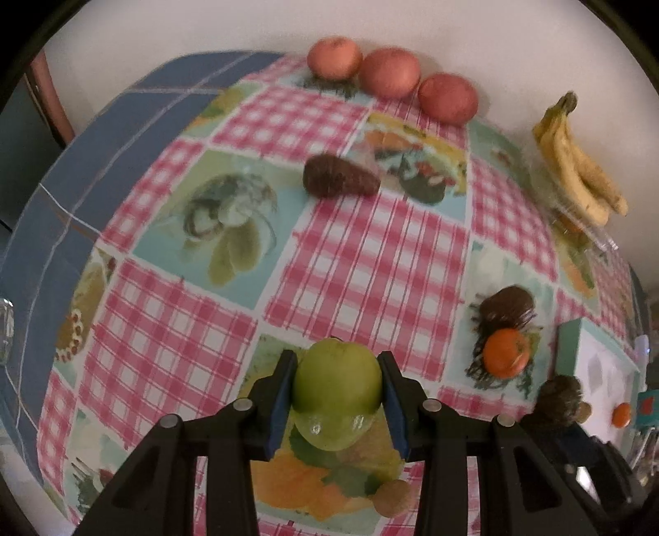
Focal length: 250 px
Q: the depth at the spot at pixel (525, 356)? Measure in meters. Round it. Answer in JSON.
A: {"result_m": 0.13}
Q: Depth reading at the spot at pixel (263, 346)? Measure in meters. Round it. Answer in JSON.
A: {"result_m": 0.14}
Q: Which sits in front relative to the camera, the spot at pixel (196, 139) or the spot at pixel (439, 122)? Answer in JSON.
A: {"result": "spot at pixel (196, 139)"}
